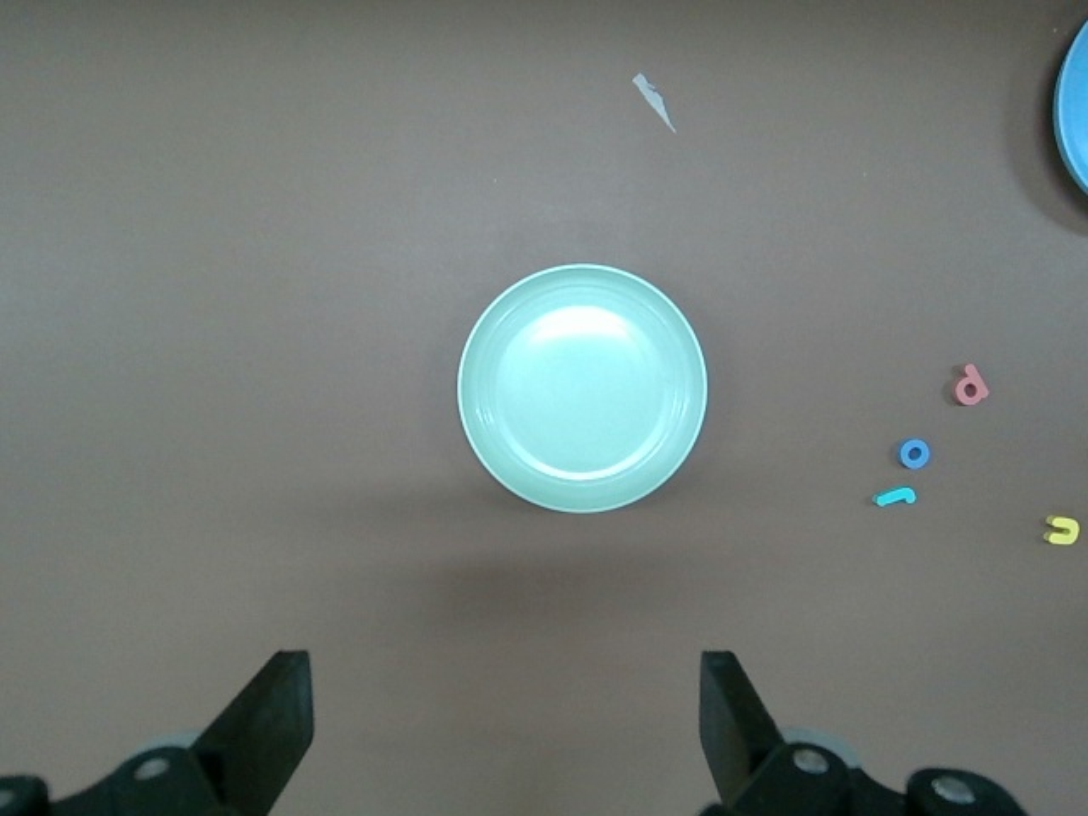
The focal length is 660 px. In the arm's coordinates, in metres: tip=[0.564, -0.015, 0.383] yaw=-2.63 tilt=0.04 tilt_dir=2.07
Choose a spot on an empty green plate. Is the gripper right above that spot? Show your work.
Empty green plate: pixel (582, 388)
Where the gripper would land: (537, 433)
Gap right in the image ≈ 0.038 m
Gap up in the image ≈ 0.035 m
Image right, in the arm's axes = (cos(yaw), sin(yaw)) = (cos(-2.63), sin(-2.63)) = (-0.872, -0.490)
Image up, in the arm's axes = (-sin(yaw), cos(yaw)) = (0.490, -0.872)
Move = gap right · image right + gap up · image up = 0.038 · (-0.872, -0.490) + 0.035 · (0.490, -0.872) = (-0.016, -0.049) m
Goal = tip + move = (0.564, -0.015) + (-0.016, -0.049) = (0.548, -0.064) m
Distance to move = √((-0.016)² + (-0.049)²) = 0.052 m
Lined up (within 0.02 m)? 0.052 ≥ 0.02, so no
